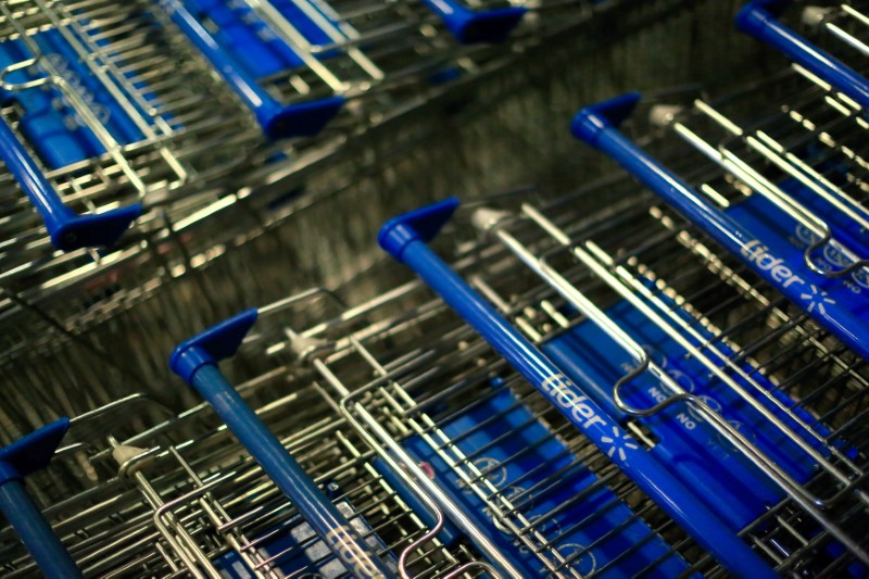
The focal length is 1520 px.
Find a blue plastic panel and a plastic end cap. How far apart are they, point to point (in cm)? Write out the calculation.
Blue plastic panel: pixel (682, 419), depth ≈ 163.8 cm
Plastic end cap: pixel (95, 228), depth ≈ 159.5 cm
Difference across the image ≈ 65.6 cm
Depth difference = 163.8 - 159.5 = 4.3 cm
Total distance = √(difference across the image² + depth difference²) = √(65.6² + 4.3²) = 65.7 cm
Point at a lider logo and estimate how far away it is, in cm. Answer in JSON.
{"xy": [570, 400], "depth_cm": 152.5}
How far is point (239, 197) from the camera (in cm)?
183.3
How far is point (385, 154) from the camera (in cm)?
200.6
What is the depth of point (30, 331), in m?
1.72
